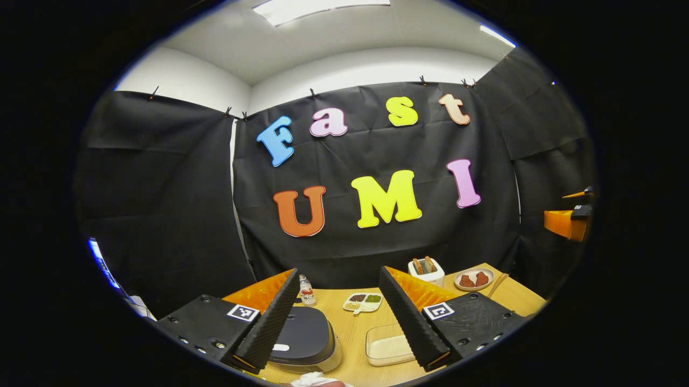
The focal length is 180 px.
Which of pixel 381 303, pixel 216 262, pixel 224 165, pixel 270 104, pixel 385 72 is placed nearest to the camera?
pixel 381 303

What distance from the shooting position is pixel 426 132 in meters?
0.804

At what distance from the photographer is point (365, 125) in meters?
0.892

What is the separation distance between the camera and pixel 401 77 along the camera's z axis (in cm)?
98.0

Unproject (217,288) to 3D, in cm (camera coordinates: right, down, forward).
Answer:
(-73.9, 62.7, 65.3)

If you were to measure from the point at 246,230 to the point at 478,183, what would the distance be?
4.593 ft

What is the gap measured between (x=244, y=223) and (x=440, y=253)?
1127mm

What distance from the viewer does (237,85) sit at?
133.8cm

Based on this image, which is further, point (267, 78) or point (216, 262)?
point (267, 78)

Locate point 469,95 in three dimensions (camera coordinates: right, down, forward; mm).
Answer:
(881, -788, 741)

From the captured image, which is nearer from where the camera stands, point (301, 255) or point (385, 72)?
point (301, 255)

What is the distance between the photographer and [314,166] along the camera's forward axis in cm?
92.0

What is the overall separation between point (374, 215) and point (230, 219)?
0.859 metres

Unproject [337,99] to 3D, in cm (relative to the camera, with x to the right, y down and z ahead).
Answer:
(-3.3, -69.5, 94.5)

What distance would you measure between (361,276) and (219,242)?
0.833 m

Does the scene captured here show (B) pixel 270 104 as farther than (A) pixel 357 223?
Yes

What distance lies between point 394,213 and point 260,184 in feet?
2.565

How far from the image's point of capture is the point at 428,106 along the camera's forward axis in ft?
2.697

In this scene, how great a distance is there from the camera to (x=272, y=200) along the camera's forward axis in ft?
3.055

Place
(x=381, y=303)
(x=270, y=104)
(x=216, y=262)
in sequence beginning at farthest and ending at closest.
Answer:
(x=270, y=104), (x=216, y=262), (x=381, y=303)

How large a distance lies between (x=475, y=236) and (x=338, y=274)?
78.6 centimetres

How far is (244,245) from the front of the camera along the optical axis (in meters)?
0.932

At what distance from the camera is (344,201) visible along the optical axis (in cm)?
85.6
